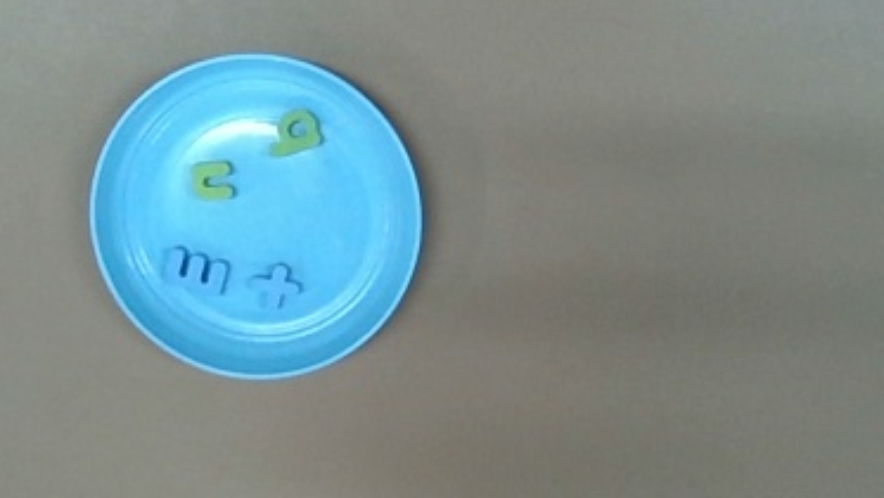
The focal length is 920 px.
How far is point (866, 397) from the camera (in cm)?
60.8
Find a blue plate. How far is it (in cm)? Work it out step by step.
Pixel: (257, 212)
Edges: (139, 99), (374, 334)
Size in pixels = √((374 - 139)² + (334 - 99)²) = 332 px
Real size ≈ 19.8 cm
Distance from the camera = focal length · real size / size in pixels = 920 · 19.8 / 332 = 54.9 cm
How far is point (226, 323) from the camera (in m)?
0.58
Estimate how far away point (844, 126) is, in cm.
56.8
